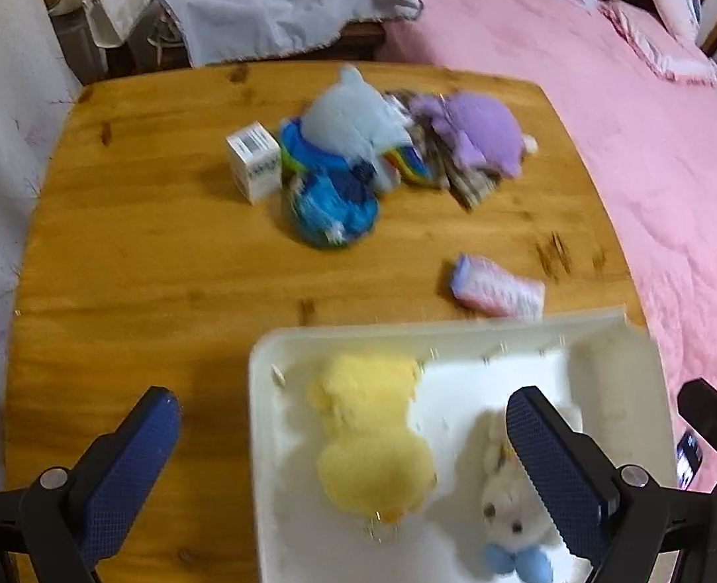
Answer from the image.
Could you check if the light blue plush is closer to the camera than 60 cm? yes
Find a pink bed and give the pixel. (669, 131)
If I'm looking through this camera, how far away is the surface at (361, 232)? about 32.5 cm
Any pink packet in view? yes
